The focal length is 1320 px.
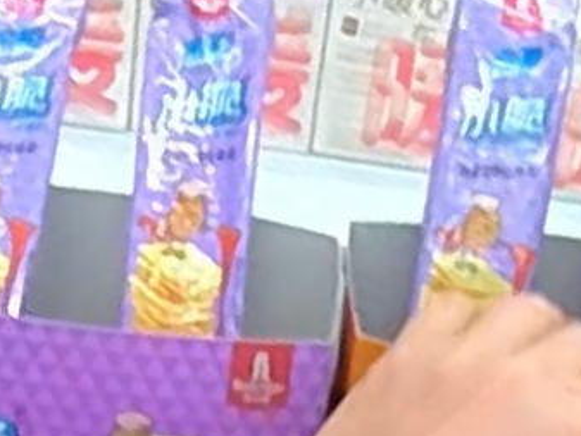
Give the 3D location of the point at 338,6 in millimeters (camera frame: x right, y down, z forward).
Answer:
(28, -123, 762)

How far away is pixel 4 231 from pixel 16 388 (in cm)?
8.4

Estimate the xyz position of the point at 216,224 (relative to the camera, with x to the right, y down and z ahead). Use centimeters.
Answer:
(-2.5, 0.2, 44.3)

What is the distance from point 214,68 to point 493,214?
0.106m

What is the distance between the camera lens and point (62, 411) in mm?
380

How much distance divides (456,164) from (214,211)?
3.22 inches

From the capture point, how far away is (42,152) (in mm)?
446

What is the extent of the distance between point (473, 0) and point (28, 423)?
200 mm

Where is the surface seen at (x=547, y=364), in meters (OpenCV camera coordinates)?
(0.061, 0.035, 0.318)

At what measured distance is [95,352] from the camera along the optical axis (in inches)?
14.60

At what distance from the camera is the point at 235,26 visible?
1.472 feet

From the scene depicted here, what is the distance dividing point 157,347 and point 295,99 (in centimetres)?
43.7

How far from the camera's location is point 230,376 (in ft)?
1.233

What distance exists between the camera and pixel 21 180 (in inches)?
17.45

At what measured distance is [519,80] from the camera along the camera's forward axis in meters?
0.444

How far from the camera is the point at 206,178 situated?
44.4 cm

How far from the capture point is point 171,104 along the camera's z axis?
44.8 cm

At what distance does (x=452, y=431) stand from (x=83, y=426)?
0.403ft
